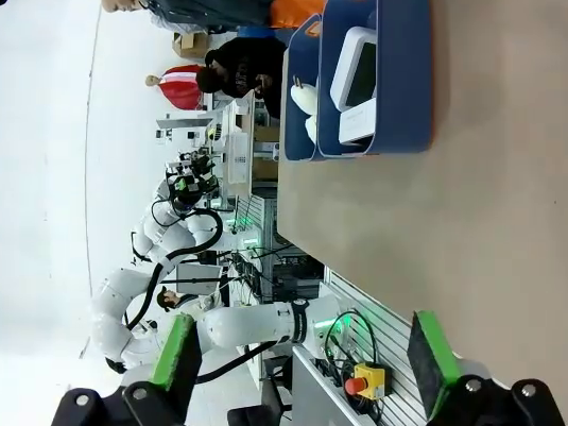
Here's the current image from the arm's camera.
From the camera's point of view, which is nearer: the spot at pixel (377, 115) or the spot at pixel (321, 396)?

The spot at pixel (377, 115)

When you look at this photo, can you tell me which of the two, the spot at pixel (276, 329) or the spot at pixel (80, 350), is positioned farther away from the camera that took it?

The spot at pixel (80, 350)

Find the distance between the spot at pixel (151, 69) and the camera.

About 451.9 centimeters

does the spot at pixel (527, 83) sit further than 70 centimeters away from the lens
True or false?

False

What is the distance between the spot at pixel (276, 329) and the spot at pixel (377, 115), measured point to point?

About 77.7 centimeters

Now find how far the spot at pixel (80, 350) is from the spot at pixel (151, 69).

About 378.8 centimeters

